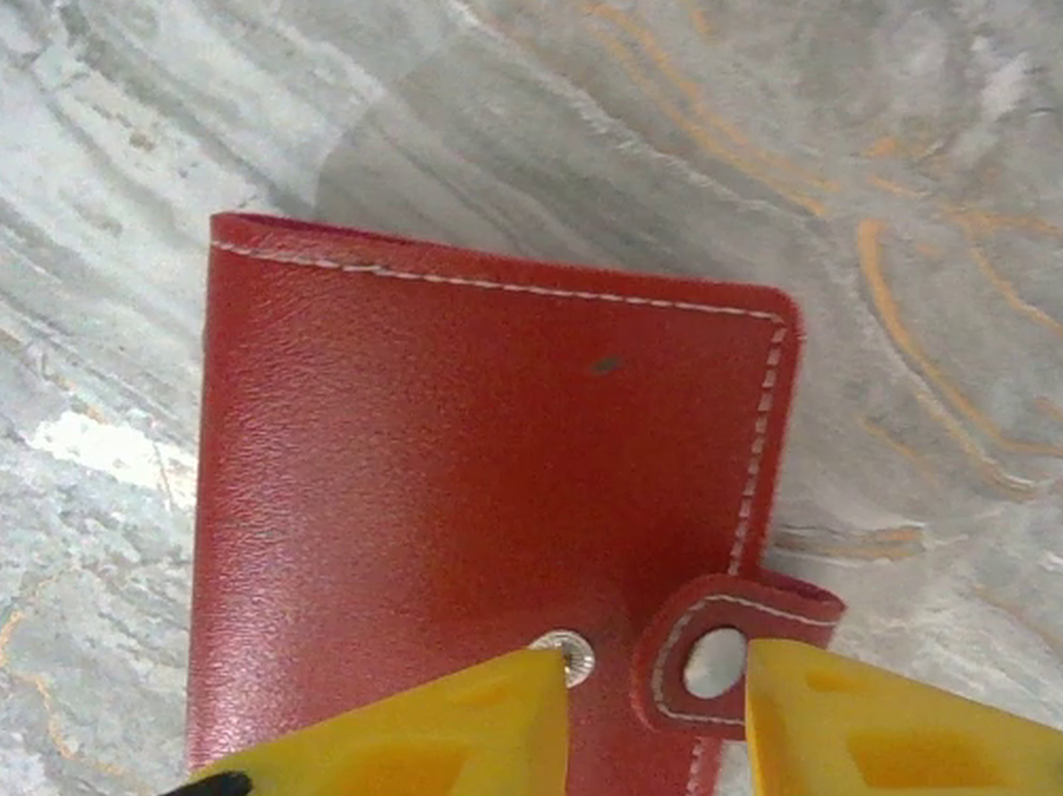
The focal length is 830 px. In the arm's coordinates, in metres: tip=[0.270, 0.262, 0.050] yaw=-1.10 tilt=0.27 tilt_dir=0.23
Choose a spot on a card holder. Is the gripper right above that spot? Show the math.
Card holder: at (479, 477)
Spot straight below the gripper: (651, 634)
Error right in the picture ≈ -0.021 m
Error up in the picture ≈ 0.021 m
Picture right, in the arm's axes = (cos(yaw), sin(yaw)) = (cos(-1.10), sin(-1.10)) = (0.454, -0.891)
Picture up, in the arm's axes = (-sin(yaw), cos(yaw)) = (0.891, 0.454)
Move = error right · picture right + error up · picture up = -0.021 · (0.454, -0.891) + 0.021 · (0.891, 0.454) = (0.009, 0.028) m
New position = tip + move = (0.270, 0.262) + (0.009, 0.028) = (0.279, 0.290) m
Length of the move = √(0.009² + 0.028²) = 0.029 m
Lined up (within 0.02 m)? 0.029 ≥ 0.02, so no
